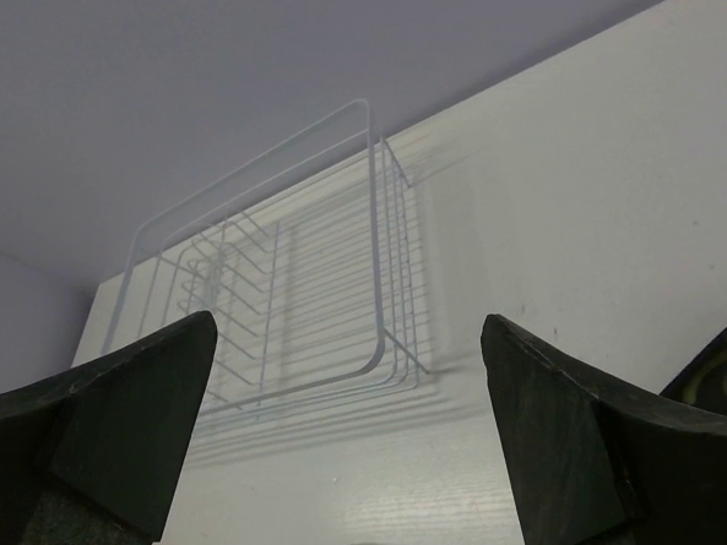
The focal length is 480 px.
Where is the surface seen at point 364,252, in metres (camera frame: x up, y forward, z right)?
(0.023, 0.563, 0.001)

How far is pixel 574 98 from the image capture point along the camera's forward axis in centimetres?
48.7

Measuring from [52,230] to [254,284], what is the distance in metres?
0.409

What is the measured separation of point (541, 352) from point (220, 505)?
0.511 m

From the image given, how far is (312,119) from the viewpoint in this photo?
0.601 meters

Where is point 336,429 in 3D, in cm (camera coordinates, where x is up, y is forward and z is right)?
(-15.5, 47.8, -2.7)

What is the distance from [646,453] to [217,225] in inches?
30.13

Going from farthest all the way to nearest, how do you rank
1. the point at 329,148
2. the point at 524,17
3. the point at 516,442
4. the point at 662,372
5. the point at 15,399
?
the point at 329,148, the point at 524,17, the point at 662,372, the point at 516,442, the point at 15,399

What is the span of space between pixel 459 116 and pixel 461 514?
1.395 feet

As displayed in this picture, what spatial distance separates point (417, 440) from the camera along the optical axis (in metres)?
0.424

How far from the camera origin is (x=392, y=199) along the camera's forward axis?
0.574 meters

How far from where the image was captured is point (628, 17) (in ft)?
1.597

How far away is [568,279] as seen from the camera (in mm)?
410

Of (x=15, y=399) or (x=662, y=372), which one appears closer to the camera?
(x=15, y=399)

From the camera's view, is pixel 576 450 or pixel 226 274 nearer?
pixel 576 450

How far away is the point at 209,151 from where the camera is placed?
647 mm

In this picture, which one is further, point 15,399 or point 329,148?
point 329,148

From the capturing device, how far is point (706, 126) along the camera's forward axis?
0.397 m

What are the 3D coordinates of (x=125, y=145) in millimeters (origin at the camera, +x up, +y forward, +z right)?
(170, 636, -317)

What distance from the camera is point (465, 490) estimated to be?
0.382 metres

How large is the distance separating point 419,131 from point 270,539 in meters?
0.481

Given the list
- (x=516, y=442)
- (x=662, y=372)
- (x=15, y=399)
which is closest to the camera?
(x=15, y=399)

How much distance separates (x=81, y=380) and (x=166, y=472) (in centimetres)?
3.7
